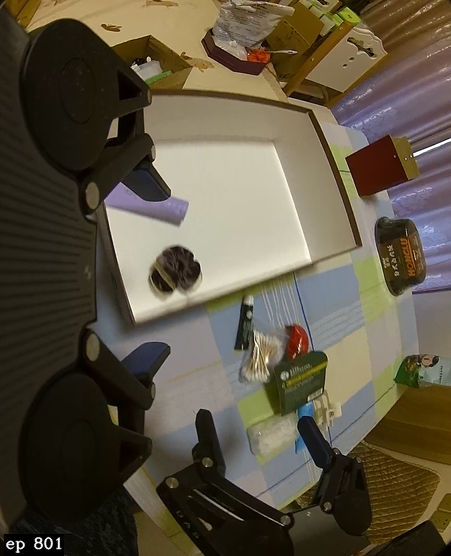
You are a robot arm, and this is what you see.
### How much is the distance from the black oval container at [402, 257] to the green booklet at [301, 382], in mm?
Roughly 404 mm.

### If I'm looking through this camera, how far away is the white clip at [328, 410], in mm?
It's about 391 mm away.

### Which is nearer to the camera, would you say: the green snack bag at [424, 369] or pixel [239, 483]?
Closer: pixel [239, 483]

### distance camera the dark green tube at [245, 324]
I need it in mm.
369 mm.

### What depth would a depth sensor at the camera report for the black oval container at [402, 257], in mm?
525 mm.

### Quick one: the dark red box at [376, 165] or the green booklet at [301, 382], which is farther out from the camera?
That would be the dark red box.

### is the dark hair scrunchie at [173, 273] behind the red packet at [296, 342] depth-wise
no

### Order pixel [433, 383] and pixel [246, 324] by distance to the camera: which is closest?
Looks like pixel [246, 324].

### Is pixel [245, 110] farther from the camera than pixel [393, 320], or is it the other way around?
It's pixel [393, 320].

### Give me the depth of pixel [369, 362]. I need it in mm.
Depth: 516 mm.

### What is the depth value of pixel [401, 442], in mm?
Its depth is about 742 mm.

